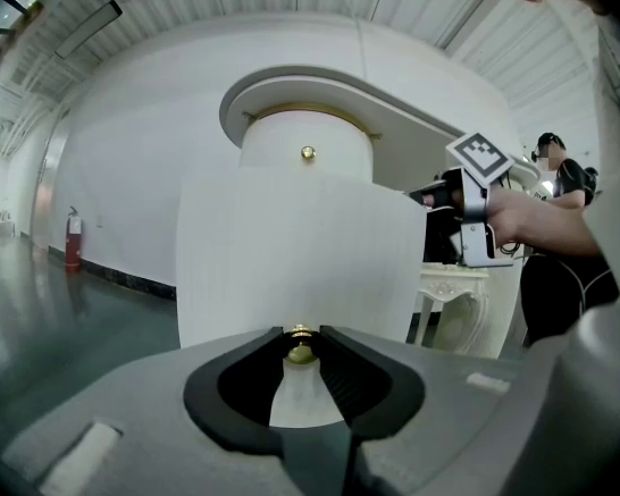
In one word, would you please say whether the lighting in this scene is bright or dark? Bright
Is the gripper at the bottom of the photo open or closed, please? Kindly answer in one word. Open
Say the depth of the little brass knob at (300, 351). Measure in m. Answer in a sentence. The little brass knob at (300, 351) sits about 0.098 m away.
What is the depth value of the spot at pixel (359, 93)? Measure in m. Tell me briefly. 0.264 m from the camera.
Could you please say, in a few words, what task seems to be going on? Grasping a furniture knob
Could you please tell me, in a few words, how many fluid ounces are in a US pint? 16 fluid ounces
